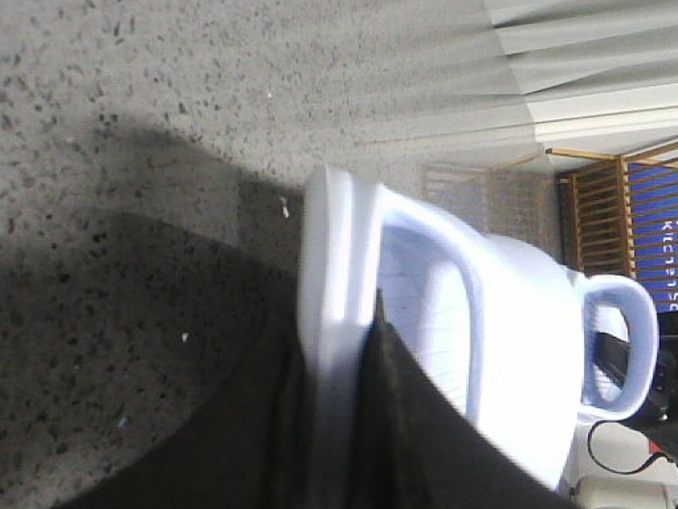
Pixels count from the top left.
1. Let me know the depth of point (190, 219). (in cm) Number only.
17.3
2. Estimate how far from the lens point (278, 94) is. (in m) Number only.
0.225
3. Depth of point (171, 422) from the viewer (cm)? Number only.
16.3
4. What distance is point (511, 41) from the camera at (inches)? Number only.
30.8
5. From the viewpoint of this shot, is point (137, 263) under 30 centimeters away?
Yes.
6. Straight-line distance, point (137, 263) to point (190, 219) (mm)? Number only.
24
